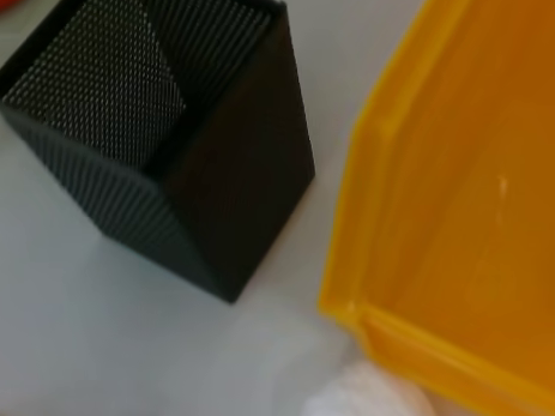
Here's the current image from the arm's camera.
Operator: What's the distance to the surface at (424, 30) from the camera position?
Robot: Seen from the camera, the surface at (424, 30) lies at a depth of 204 mm.
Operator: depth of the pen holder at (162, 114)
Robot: As far as I can tell, the pen holder at (162, 114) is 318 mm from the camera.
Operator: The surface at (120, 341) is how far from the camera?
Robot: The surface at (120, 341) appears at a camera distance of 298 mm.
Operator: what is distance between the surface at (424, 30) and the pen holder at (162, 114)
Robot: The straight-line distance between the surface at (424, 30) and the pen holder at (162, 114) is 147 mm.
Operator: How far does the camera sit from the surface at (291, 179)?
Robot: From the lens, the surface at (291, 179) is about 297 mm away.
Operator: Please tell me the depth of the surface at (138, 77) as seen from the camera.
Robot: Along the camera's viewing axis, the surface at (138, 77) is 292 mm out.
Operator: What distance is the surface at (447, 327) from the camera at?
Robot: Along the camera's viewing axis, the surface at (447, 327) is 282 mm out.
